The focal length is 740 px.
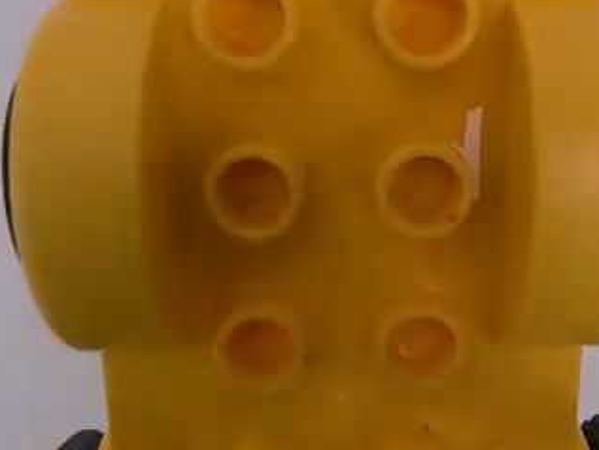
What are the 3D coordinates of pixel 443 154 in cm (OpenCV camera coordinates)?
(1.3, -0.7, 6.7)

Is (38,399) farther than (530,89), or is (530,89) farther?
(38,399)

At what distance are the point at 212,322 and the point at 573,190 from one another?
1.47 inches

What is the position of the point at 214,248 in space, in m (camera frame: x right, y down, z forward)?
(-0.008, 0.002, 0.073)

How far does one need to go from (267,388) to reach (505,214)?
0.096ft

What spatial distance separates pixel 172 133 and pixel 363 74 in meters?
0.019

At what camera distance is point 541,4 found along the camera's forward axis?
0.066m

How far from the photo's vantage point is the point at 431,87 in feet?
0.225

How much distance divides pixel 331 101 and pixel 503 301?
25 mm

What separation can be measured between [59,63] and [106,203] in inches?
0.53

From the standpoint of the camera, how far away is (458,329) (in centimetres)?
7.2

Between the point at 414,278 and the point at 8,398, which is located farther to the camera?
the point at 8,398

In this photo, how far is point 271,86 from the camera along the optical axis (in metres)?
0.070

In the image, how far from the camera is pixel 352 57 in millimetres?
69

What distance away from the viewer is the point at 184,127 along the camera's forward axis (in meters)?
0.071

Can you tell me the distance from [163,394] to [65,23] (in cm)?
3.8

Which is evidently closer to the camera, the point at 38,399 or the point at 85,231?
the point at 85,231

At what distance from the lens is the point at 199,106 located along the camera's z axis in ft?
0.231

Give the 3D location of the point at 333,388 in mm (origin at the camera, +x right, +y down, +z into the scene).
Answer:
(4, 17, 77)

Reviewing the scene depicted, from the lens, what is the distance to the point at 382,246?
0.237 feet

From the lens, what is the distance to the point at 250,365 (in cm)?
7.6
